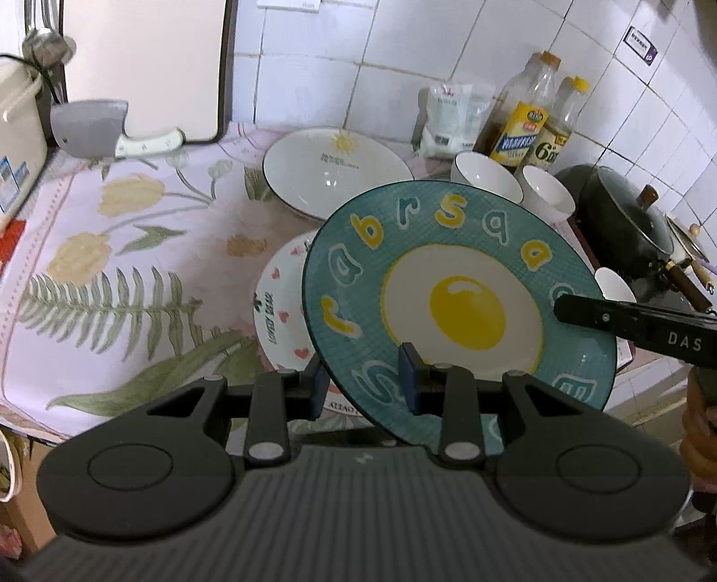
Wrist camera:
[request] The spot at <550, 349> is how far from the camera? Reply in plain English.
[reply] The camera is 19.4 cm from the spot at <550, 349>.
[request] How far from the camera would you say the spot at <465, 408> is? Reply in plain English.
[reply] About 7.8 cm.
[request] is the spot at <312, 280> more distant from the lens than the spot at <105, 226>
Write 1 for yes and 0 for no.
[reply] 0
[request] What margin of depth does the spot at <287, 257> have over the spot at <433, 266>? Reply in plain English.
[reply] Approximately 11.4 cm.
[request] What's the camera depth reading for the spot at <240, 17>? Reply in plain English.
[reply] It's 33.7 cm away.
